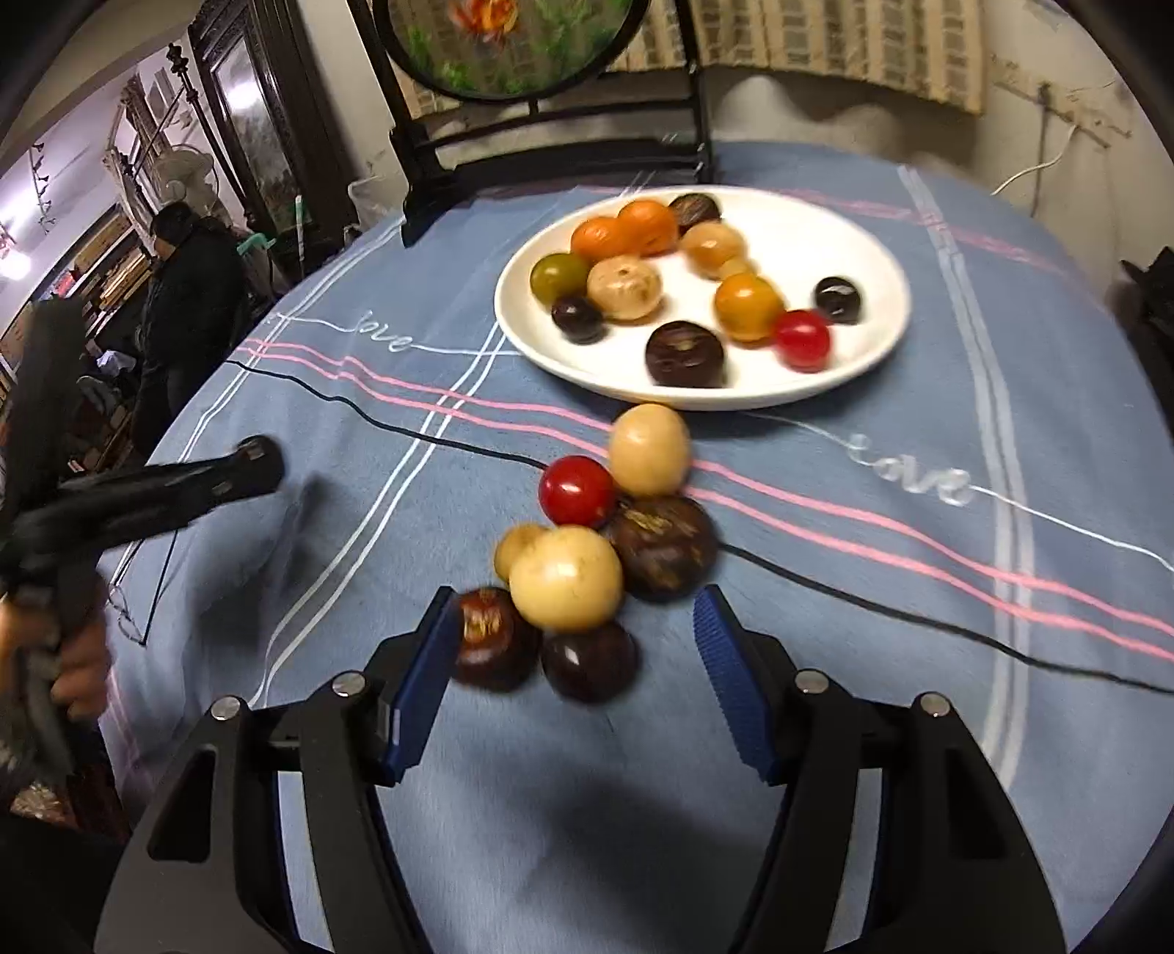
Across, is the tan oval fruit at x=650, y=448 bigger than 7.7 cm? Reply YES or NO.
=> NO
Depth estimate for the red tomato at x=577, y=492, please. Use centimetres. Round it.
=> 18 cm.
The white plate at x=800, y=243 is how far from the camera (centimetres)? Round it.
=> About 26 cm from the camera.
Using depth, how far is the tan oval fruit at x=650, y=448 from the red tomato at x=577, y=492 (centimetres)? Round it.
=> It's about 3 cm.
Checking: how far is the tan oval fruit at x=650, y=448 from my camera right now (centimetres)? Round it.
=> Its depth is about 17 cm.
